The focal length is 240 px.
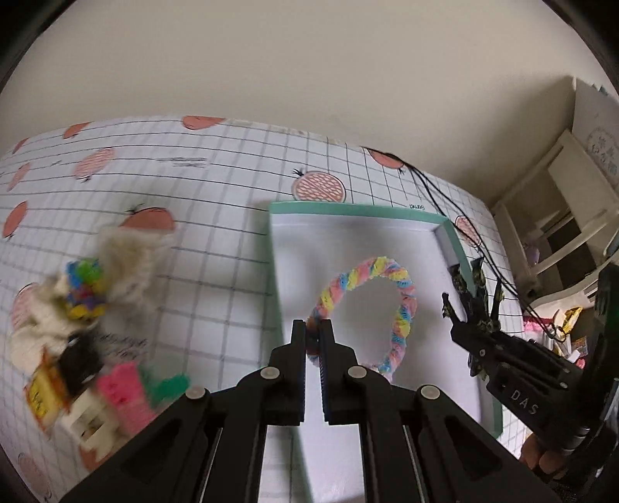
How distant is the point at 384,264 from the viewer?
0.14m

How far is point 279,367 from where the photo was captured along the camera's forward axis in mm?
82

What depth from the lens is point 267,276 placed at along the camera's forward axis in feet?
0.67

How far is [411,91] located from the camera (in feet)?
0.93

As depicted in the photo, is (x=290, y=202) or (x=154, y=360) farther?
(x=290, y=202)

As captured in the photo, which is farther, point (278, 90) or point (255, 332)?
point (278, 90)

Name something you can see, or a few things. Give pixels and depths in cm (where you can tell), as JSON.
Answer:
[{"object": "teal-rimmed box", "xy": [455, 240], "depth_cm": 25.9}, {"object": "dark figurine", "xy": [478, 294], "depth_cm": 15.4}, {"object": "pastel twisted ring", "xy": [371, 310]}, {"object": "gridded worktop", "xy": [217, 240], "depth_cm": 20.8}]

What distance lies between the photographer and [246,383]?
70mm

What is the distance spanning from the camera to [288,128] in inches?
12.31

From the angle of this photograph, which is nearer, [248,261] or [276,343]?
[276,343]

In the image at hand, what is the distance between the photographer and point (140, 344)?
149 mm

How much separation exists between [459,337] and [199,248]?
235mm

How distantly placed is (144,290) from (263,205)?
0.473 ft

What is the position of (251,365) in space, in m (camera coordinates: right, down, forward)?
(-0.044, 0.078, 0.169)

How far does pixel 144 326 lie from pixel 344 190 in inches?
10.24

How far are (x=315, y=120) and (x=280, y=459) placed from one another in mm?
452

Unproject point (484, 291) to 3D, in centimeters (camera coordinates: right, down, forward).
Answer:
(14.2, 2.1, 15.2)

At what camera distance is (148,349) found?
0.15 m
